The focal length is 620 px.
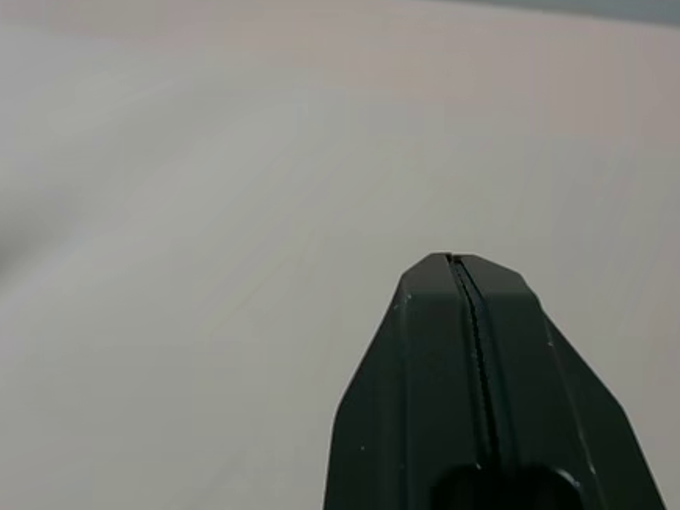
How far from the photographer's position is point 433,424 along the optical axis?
61mm

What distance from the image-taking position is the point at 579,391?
65mm

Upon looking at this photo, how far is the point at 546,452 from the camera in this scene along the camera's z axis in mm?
59

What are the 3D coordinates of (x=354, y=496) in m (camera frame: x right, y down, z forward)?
(0.001, 0.023, 0.061)

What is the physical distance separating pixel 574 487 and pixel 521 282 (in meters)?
0.03

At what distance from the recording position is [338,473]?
0.06m

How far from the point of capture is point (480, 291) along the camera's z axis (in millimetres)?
76

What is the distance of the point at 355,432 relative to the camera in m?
0.07

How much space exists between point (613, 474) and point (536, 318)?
0.02 metres

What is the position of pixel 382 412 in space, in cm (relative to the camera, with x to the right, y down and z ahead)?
(0.4, 1.6, 6.5)

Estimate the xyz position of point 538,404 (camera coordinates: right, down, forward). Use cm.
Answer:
(2.0, 1.5, 6.3)

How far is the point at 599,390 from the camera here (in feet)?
0.22

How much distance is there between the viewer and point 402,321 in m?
0.07

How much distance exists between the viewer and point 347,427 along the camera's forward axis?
0.225ft

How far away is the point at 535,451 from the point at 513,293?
0.02 meters
